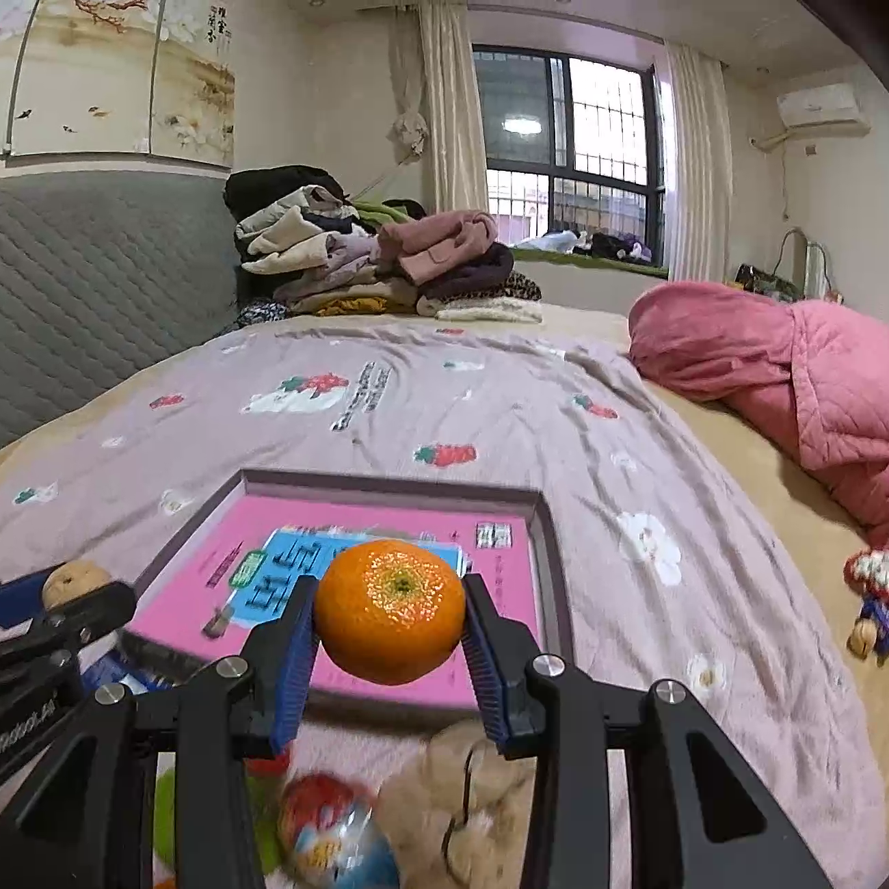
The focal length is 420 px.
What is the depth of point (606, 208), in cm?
259.3
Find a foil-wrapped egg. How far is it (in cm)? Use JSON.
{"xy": [334, 830], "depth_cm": 12.2}
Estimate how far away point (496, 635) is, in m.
0.085
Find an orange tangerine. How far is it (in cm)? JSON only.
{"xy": [388, 610], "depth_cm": 9.5}
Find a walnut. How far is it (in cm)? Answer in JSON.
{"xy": [75, 582], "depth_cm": 13.4}
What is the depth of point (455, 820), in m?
0.125
